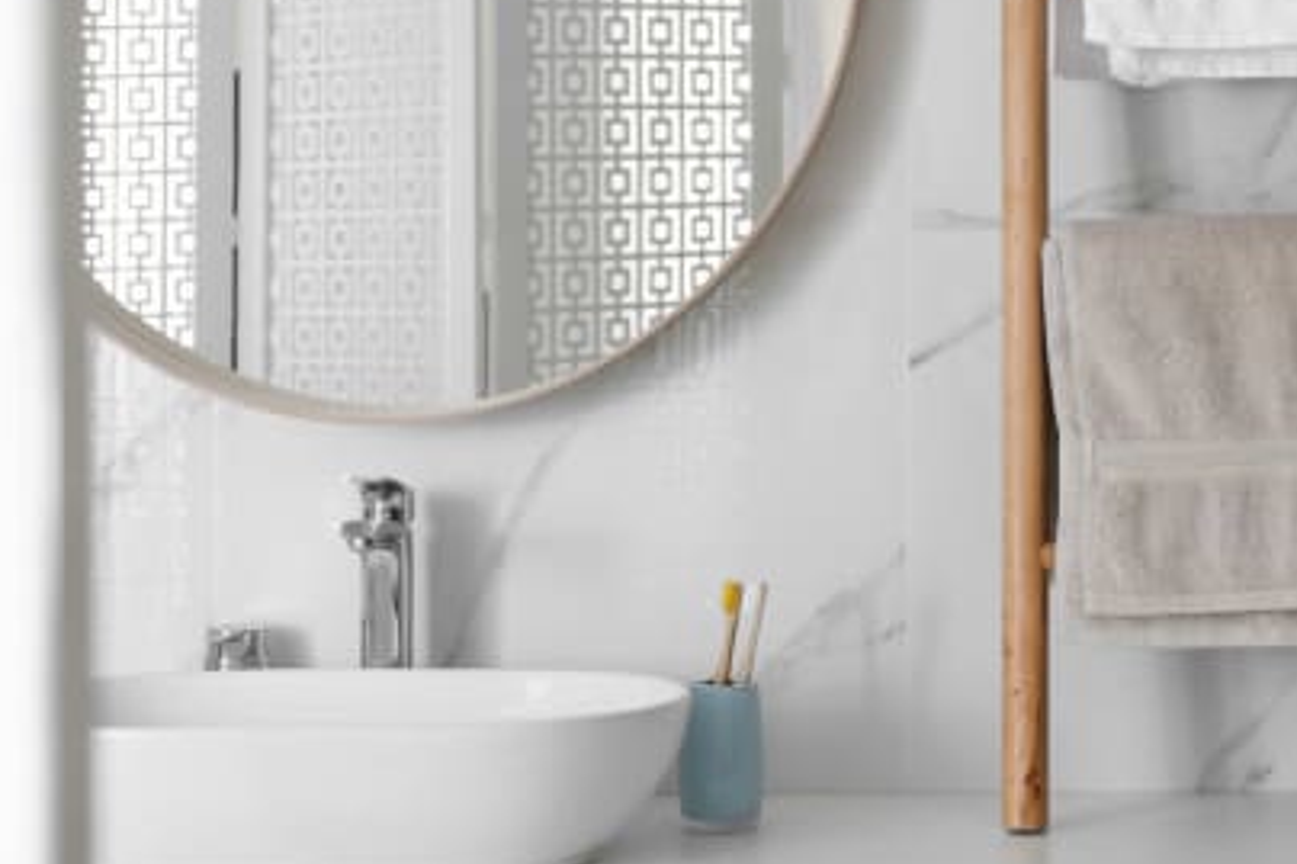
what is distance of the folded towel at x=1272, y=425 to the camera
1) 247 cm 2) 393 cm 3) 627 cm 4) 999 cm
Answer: 1) 247 cm
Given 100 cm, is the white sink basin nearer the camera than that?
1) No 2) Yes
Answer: 1) No
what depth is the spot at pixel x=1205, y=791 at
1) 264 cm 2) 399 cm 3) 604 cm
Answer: 1) 264 cm
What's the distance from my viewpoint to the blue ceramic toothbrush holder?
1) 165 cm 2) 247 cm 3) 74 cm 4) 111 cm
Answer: 2) 247 cm
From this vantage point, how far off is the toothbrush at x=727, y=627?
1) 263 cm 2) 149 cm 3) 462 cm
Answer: 1) 263 cm
